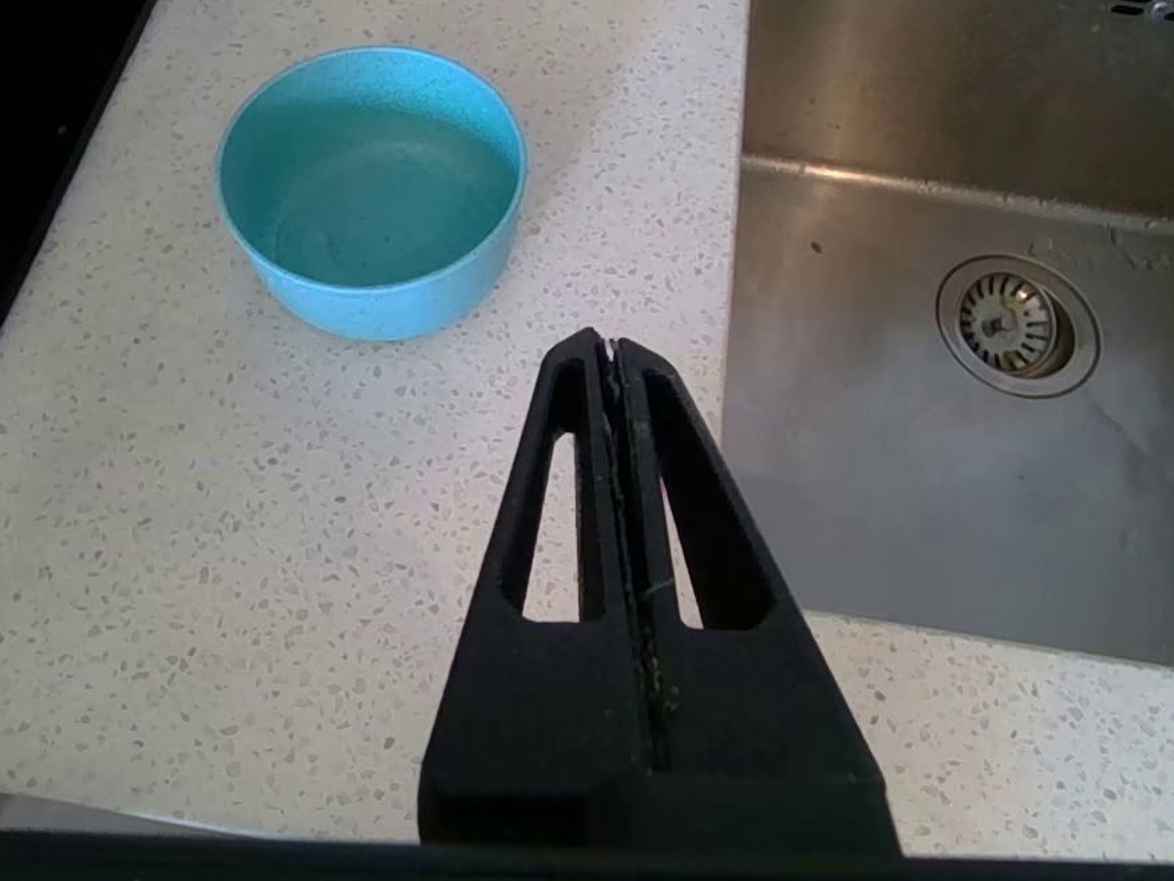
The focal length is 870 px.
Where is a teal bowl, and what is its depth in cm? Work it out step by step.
Pixel: (371, 162)
Endpoints: (334, 334), (397, 47)
Apparent size = √((397 − 334)² + (334 − 47)²) = 294 px
True size ≈ 11.1 cm
Distance = focal length × true size ÷ apparent size = 870 × 11.1 ÷ 294 = 32.8 cm
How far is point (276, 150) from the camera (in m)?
0.324
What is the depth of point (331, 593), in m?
0.287
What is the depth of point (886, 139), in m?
0.495
